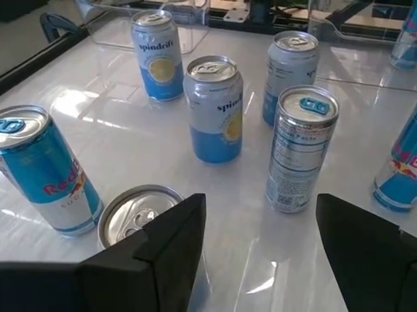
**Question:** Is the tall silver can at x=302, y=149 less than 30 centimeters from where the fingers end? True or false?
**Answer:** true

